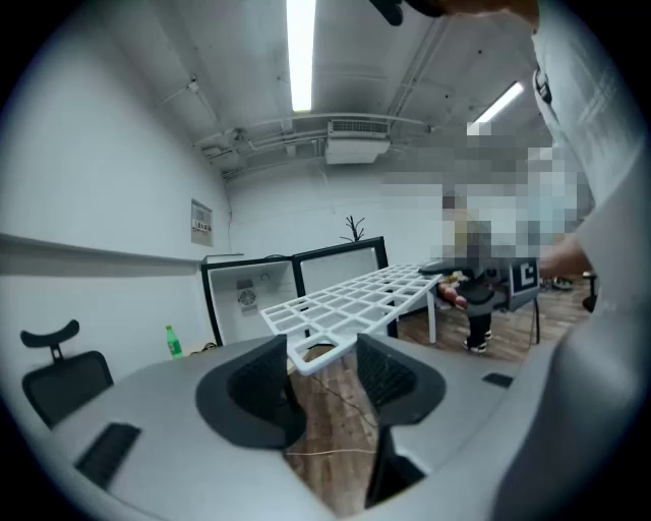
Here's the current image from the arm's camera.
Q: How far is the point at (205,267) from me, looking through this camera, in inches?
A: 19.1
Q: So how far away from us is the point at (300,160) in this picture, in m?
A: 2.285
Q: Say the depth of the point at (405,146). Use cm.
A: 208.1
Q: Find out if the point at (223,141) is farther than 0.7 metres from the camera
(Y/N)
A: Y
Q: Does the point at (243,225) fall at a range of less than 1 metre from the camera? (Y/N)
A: N
